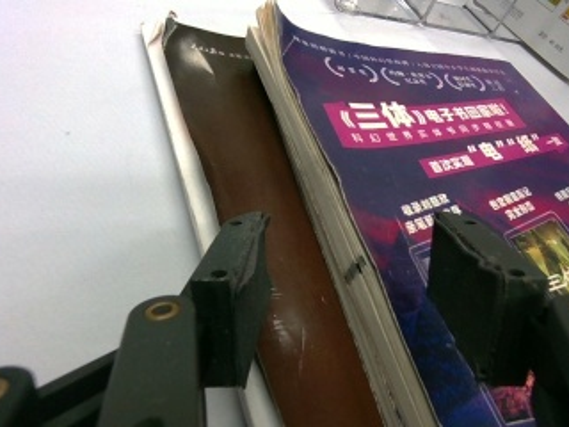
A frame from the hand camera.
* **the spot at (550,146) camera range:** 0.197 m.
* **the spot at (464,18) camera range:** 0.320 m.
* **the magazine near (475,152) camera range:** 0.174 m.
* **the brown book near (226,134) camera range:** 0.149 m.
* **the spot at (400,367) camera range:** 0.098 m.
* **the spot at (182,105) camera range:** 0.150 m.
